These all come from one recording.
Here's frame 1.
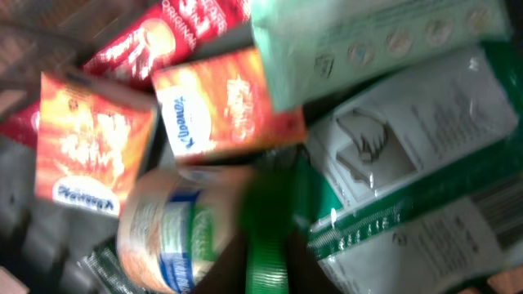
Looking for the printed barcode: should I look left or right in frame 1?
Right
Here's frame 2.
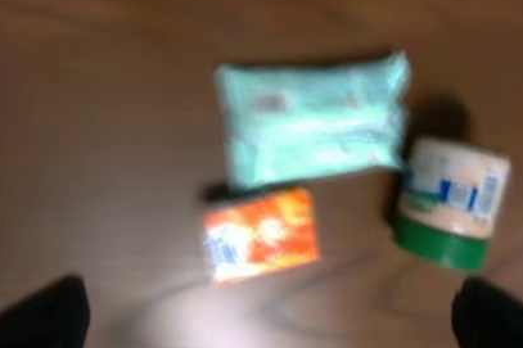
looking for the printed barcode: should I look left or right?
Right
